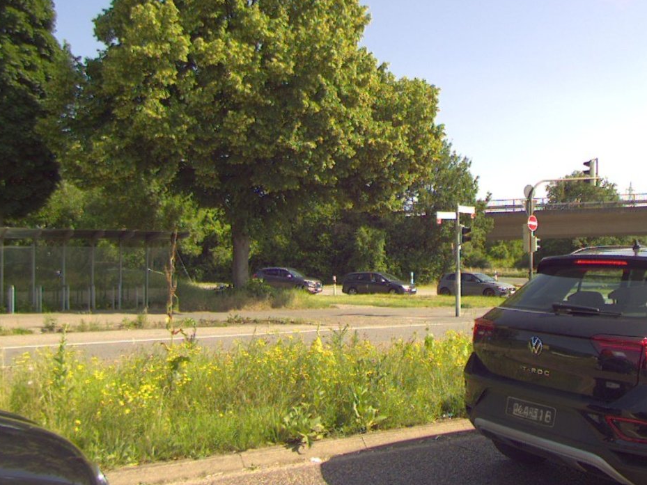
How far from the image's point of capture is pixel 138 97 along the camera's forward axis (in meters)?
24.0

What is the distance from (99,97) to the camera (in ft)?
82.8

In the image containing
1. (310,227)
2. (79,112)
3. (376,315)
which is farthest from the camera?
(310,227)

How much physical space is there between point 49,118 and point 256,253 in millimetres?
34134

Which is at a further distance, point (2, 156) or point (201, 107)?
point (2, 156)

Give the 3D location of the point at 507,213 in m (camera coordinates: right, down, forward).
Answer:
(16.68, -2.49, 61.72)

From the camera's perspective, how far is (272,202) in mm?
25483

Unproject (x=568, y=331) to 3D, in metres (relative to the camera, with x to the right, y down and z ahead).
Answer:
(1.37, 0.48, 3.80)

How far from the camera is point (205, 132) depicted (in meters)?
21.9

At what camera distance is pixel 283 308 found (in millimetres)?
22157

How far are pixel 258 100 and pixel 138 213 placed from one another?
16862 mm

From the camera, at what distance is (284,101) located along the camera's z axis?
68.5 feet

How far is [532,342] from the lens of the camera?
13.1ft

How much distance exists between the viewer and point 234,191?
82.4ft

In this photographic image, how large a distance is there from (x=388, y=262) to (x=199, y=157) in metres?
32.2

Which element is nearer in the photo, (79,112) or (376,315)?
(376,315)

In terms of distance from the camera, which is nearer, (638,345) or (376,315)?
(638,345)

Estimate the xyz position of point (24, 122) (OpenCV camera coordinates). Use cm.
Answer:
(-1178, -456, 2750)

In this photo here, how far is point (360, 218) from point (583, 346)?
170 ft

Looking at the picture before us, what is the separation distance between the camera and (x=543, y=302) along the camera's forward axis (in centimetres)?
409

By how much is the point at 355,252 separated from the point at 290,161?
104 feet

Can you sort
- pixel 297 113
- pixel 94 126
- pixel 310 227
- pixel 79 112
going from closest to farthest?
pixel 297 113 → pixel 94 126 → pixel 79 112 → pixel 310 227

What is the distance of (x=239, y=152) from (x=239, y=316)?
17.7ft
